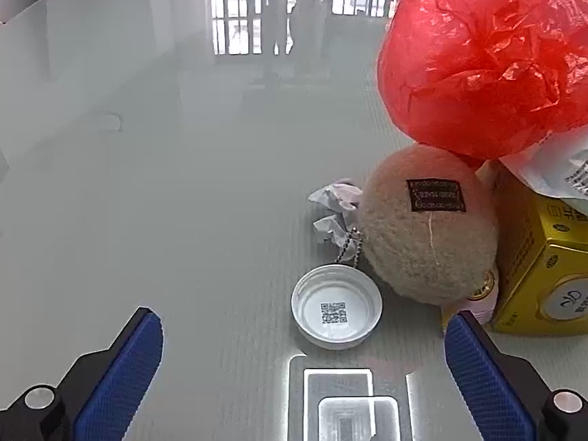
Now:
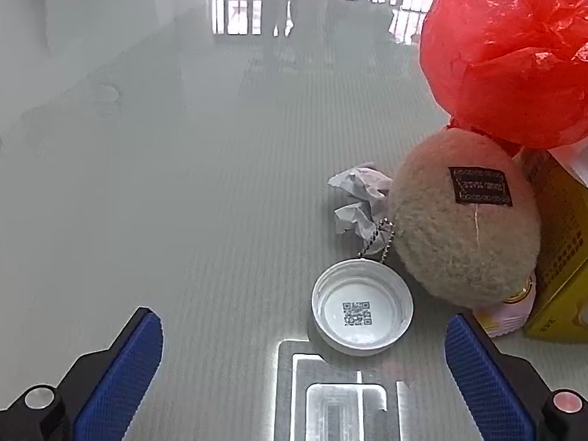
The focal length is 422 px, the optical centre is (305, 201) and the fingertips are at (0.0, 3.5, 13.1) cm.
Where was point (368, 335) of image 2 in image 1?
[343, 331]
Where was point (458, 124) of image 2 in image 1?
[417, 140]
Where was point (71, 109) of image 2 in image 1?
[75, 132]
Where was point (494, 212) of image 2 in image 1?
[448, 218]
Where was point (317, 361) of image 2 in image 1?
[302, 357]
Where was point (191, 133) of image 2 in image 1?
[192, 150]
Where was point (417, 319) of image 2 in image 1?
[387, 316]
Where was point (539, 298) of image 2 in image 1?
[502, 294]
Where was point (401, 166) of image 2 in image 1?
[368, 180]
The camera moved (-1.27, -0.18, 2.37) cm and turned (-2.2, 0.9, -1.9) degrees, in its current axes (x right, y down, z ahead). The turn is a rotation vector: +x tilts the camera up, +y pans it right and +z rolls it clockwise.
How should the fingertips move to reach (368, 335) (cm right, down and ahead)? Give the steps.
Match in image 1: (343, 331)
Lens distortion: small
With the camera's turn undone = (343, 331) rotated by (2.2, -0.9, 1.9) degrees = (332, 314)
Disparity in x = 332 − 368 = -36 px
Pixels from centre = 332 − 305 = 27 px
Depth = (focal length × move right − pixels from centre × move ahead) / disparity = (422 × (-1.27) − 27 × 2.37) / (-36) = (-535.94 − 63.99) / (-36) = -599.93 / (-36) = 16.7 cm
Right of the camera ≈ 2.6 cm
Down from the camera ≈ 5.6 cm
From the fingertips = (right, down, depth) − fingertips = (2.6, 5.6, 16.7) − (0.0, 3.5, 13.1) = (2.6, 2.1, 3.6) cm
Between the fingers? no
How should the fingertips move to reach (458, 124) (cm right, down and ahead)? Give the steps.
Match in image 1: (417, 140)
Lens distortion: too large to triangulate
Depth ≈ 16.9 cm
Right of the camera ≈ 6.5 cm
Down from the camera ≈ -3.3 cm
From the fingertips = (right, down, depth) − fingertips = (6.5, -3.3, 16.9) − (0.0, 3.5, 13.1) = (6.5, -6.8, 3.8) cm
Between the fingers? no
